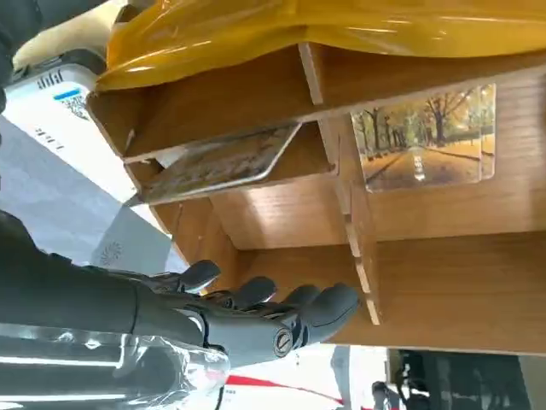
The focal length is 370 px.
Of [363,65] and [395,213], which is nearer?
[363,65]

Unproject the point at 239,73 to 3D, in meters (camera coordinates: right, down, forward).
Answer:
(-0.015, -0.059, 0.164)

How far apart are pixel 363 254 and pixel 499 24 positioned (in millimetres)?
104

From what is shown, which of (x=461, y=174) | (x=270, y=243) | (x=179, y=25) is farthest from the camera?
(x=270, y=243)

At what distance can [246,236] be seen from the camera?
0.813 ft

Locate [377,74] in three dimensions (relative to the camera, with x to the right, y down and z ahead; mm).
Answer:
(36, -45, 130)

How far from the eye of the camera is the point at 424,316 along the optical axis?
19.8cm

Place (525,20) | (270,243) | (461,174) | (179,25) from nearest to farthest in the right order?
(525,20) → (179,25) → (461,174) → (270,243)

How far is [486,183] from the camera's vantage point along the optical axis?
0.186m

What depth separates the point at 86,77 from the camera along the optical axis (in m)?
0.198

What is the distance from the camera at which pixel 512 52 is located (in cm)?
11.2

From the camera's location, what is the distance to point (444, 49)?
114 millimetres

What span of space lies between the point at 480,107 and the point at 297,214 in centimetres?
10.7

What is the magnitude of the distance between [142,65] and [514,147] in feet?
0.540

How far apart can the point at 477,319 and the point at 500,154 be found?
0.265 ft

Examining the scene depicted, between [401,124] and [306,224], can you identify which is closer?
[401,124]

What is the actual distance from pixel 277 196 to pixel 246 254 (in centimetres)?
6.1

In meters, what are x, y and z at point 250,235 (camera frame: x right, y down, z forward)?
(-0.016, 0.020, 0.247)

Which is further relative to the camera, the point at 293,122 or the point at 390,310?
the point at 390,310

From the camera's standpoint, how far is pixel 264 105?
0.146 meters

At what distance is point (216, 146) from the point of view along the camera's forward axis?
0.488 ft

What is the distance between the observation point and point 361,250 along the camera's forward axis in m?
0.175

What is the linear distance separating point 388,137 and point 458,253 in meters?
0.079
